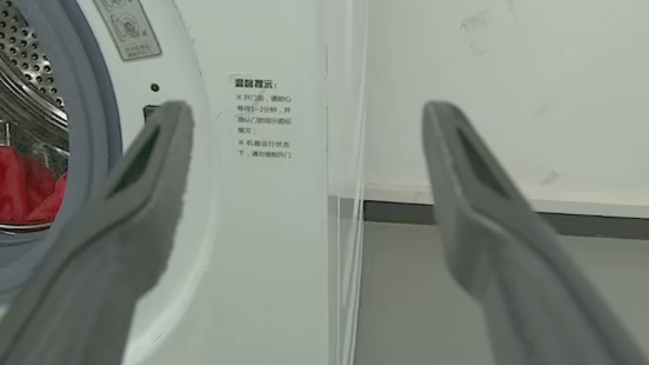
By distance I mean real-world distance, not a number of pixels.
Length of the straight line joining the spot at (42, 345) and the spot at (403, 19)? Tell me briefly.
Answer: Roughly 0.875 m.
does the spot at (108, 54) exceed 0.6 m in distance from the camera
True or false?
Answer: False.
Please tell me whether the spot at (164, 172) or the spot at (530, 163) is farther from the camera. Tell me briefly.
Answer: The spot at (530, 163) is more distant.
